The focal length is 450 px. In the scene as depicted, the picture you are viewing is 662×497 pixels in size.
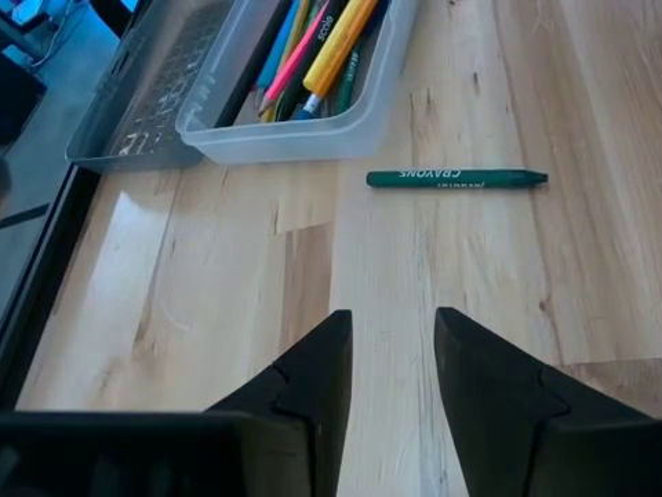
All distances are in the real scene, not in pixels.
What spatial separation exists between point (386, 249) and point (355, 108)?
7.1 cm

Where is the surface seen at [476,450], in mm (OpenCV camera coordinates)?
(26, 36, 78)

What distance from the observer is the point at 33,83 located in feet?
9.36

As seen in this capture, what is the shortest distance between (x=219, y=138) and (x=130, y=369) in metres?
0.14

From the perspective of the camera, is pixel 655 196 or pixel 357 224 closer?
pixel 655 196

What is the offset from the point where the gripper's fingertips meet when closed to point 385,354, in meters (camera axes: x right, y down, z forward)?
(0.008, 0.026, 0.085)

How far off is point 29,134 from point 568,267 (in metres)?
3.22

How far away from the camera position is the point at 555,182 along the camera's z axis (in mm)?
192

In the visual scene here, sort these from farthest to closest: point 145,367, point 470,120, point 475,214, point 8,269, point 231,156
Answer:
point 8,269 > point 231,156 > point 145,367 > point 470,120 > point 475,214

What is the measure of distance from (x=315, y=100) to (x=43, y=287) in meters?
0.24

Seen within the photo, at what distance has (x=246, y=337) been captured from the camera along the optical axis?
0.763 feet

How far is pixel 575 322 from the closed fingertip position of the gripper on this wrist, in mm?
94

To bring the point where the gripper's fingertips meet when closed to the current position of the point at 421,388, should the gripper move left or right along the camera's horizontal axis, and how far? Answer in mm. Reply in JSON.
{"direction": "right", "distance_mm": 21}

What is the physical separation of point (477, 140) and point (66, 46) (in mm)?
3665

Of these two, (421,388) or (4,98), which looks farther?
(4,98)

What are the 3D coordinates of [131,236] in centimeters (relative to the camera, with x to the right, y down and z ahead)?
(-13.9, -0.8, 32.0)

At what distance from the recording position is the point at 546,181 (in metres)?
0.20

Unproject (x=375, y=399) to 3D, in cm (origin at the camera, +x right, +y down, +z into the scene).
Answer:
(1.9, 6.3, 18.6)

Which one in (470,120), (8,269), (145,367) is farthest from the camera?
(8,269)

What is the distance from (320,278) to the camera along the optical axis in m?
0.23

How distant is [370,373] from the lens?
192 mm

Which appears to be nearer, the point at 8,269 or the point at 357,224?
the point at 357,224

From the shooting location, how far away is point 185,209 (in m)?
0.31

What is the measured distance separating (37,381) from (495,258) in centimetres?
29.2

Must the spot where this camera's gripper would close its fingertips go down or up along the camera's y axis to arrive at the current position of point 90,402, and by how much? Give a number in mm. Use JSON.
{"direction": "down", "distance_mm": 69}

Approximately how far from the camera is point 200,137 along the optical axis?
0.27 m

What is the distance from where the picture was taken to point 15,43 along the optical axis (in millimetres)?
3017
